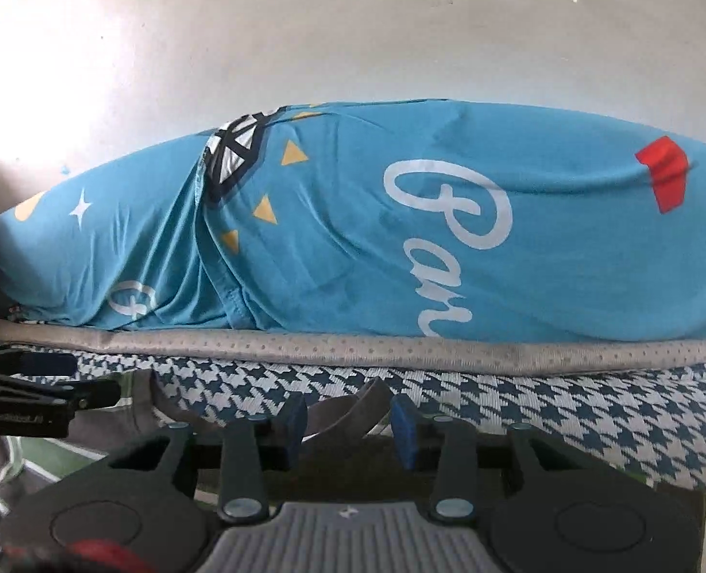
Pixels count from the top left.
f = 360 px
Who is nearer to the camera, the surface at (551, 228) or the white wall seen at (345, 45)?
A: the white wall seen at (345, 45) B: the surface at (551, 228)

B

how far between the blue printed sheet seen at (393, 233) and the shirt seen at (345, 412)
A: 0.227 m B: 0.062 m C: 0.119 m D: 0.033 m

C

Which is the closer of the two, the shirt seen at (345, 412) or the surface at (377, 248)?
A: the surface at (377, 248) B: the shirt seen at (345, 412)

B

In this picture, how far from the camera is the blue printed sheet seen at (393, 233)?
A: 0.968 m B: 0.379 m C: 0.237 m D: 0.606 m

C

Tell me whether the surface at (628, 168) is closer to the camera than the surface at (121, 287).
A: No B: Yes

B

